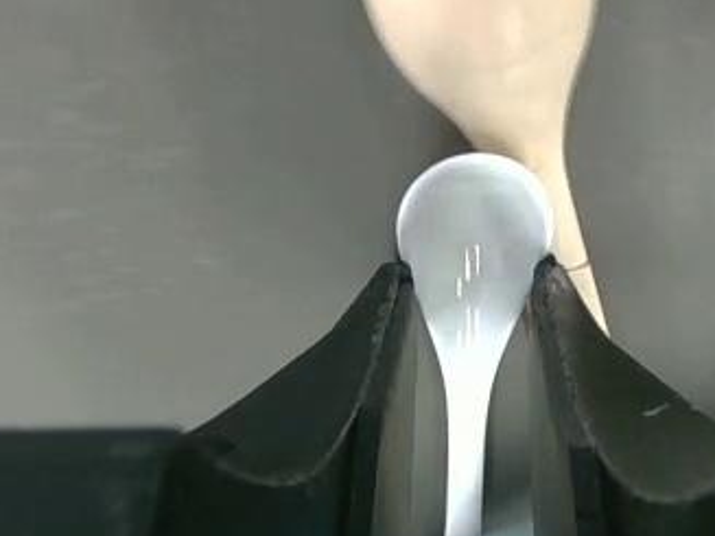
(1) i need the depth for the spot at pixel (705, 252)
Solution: About 14.9 centimeters.
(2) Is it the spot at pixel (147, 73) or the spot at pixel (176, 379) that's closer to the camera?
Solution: The spot at pixel (147, 73).
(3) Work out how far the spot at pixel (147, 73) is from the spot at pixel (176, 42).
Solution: About 0.7 centimeters.
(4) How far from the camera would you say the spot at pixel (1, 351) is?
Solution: About 16.6 centimeters.
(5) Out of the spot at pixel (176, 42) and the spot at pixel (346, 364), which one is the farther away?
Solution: The spot at pixel (176, 42).
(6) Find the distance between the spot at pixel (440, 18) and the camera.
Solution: About 12.5 centimeters.
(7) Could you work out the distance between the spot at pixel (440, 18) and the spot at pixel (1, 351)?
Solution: About 10.1 centimeters.
